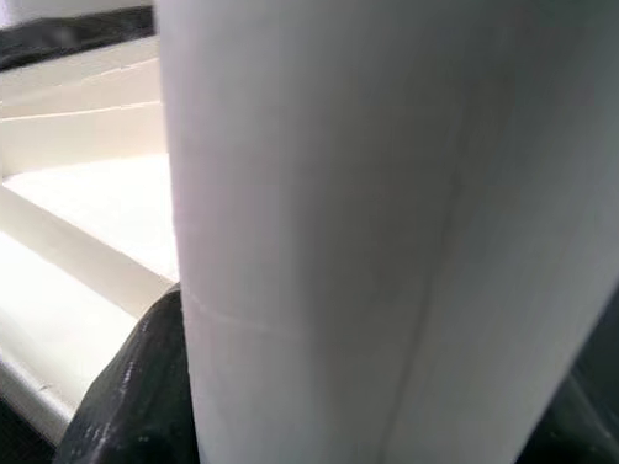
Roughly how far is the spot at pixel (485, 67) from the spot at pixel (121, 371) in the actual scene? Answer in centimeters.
5.3 cm

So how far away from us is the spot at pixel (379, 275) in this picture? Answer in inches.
2.1 in

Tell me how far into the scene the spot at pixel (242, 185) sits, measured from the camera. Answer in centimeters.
5.4 cm

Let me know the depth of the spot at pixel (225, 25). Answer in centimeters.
4.9 cm

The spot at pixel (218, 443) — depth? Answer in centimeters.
5.7 cm

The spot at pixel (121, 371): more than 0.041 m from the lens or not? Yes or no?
yes

